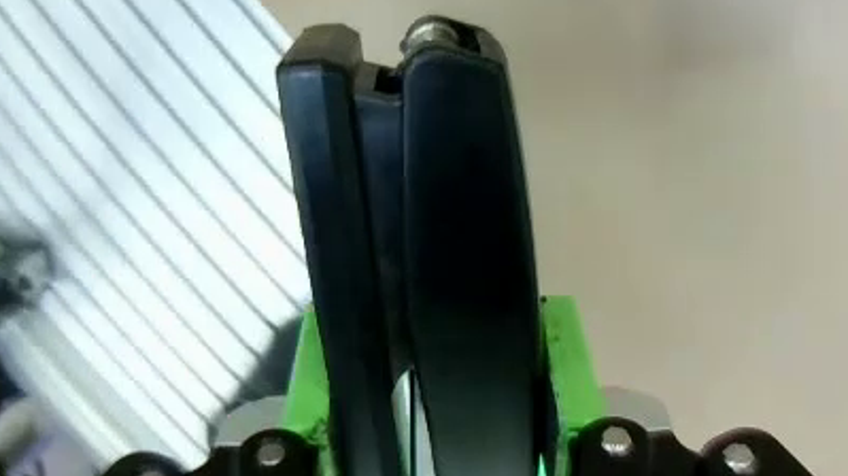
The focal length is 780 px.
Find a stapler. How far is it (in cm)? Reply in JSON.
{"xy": [441, 249], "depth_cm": 11.4}
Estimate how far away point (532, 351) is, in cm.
11.9
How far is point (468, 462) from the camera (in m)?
0.126
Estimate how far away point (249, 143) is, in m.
0.489
